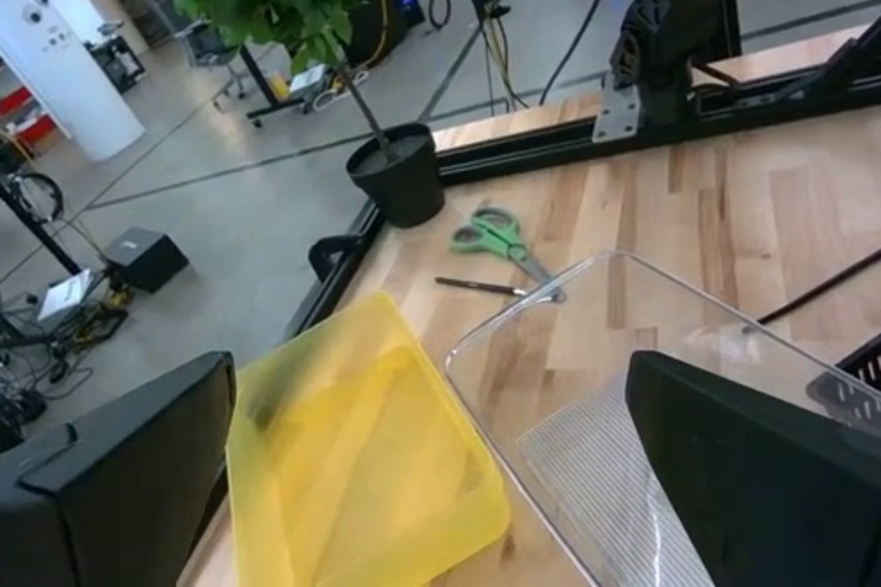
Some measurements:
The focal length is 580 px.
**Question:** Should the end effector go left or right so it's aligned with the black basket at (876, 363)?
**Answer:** right

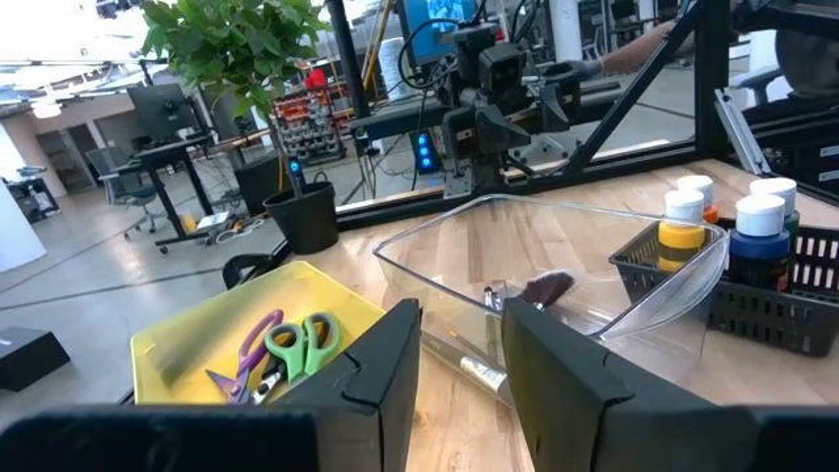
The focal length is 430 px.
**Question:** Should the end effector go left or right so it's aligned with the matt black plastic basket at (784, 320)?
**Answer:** right

